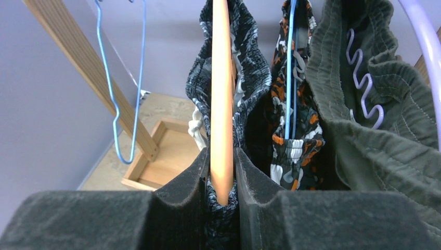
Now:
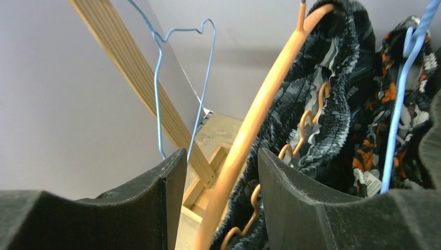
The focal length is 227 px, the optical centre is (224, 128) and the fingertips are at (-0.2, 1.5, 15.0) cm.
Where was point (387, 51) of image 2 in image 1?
[285, 15]
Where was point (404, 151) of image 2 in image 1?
[303, 87]
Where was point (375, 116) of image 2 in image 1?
[282, 64]
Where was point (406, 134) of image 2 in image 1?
[303, 75]
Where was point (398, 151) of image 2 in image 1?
[299, 86]
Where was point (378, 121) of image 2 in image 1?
[284, 65]
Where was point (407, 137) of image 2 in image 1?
[303, 77]
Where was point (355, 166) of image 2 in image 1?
[274, 96]
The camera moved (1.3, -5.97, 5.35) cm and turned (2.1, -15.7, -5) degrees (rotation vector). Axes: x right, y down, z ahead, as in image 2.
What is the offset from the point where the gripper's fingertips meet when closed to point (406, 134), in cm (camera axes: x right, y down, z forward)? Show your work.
Match in image 1: (303, 75)
Lens distortion: small
Corrected for the turn = (303, 75) rotated by (-2.1, 15.7, 5) degrees = (386, 87)
Shift in y = 87 - 134 = -47 px
Pixels from centre = 87 - 128 = -41 px
Depth = (focal length * move down - pixels from centre * move ahead) / shift = (227 * (-5.97) - (-41) * 5.35) / (-47) = (-1355.19 - (-219.35)) / (-47) = -1135.84 / (-47) = 24.2 cm
Right of the camera ~ 19.7 cm
Down from the camera ~ 0.6 cm
From the fingertips = (right, down, depth) - fingertips = (19.7, 0.6, 24.2) - (-0.2, 1.5, 15.0) = (19.9, -0.9, 9.2) cm
Between the fingers? no
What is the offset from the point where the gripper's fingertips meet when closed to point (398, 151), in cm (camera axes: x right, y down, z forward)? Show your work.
Match in image 1: (299, 86)
Lens distortion: small
Corrected for the turn = (299, 86) rotated by (-2.1, 15.7, 5) degrees = (380, 100)
Shift in y = 100 - 151 = -51 px
Pixels from centre = 100 - 128 = -28 px
Depth = (focal length * move down - pixels from centre * move ahead) / shift = (227 * (-5.97) - (-28) * 5.35) / (-51) = (-1355.19 - (-149.8)) / (-51) = -1205.39 / (-51) = 23.6 cm
Right of the camera ~ 18.4 cm
Down from the camera ~ 2.4 cm
From the fingertips = (right, down, depth) - fingertips = (18.4, 2.4, 23.6) - (-0.2, 1.5, 15.0) = (18.6, 0.9, 8.6) cm
Between the fingers? no
